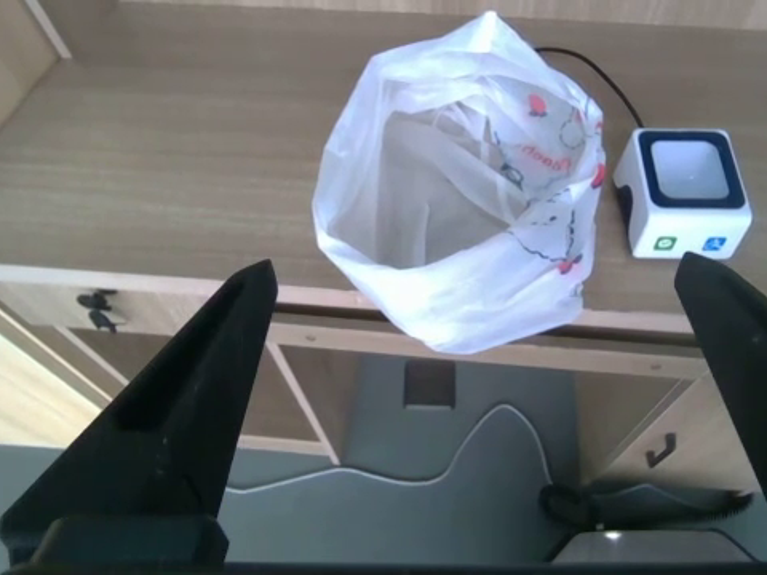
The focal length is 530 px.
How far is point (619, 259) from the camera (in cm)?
49.6
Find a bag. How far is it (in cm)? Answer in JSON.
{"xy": [464, 176], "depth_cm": 53.8}
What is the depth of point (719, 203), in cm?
46.0
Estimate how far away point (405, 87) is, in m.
0.540
